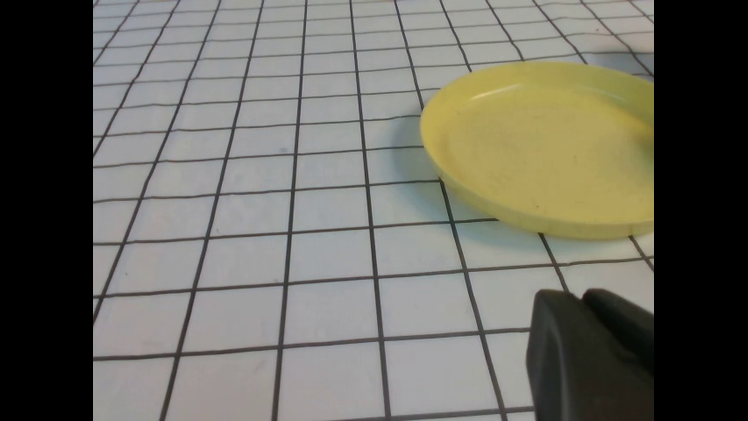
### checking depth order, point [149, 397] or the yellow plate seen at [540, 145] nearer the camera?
point [149, 397]

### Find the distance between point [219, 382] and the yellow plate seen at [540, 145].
25.1 cm

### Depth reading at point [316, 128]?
39.5 cm

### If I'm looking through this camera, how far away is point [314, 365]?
24.7 cm

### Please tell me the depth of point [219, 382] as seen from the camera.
24.3 cm

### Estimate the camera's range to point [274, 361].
25.0 cm

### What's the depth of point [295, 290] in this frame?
28.0 cm

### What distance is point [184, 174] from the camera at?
36.2 cm

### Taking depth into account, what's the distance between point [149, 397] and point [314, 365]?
7.4 cm

